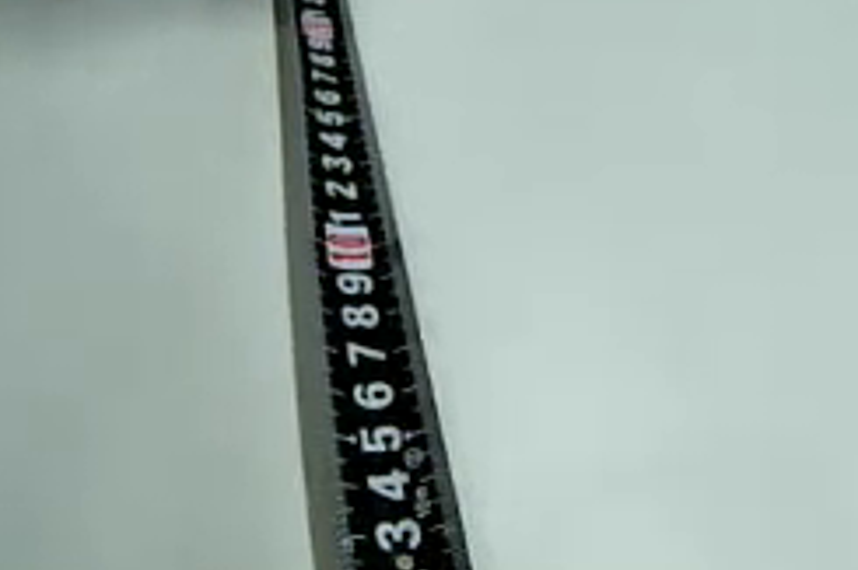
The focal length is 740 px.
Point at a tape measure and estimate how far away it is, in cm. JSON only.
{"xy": [376, 463], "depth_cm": 14.1}
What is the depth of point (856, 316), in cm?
18.2
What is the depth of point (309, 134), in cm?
20.1
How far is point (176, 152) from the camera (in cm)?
20.7
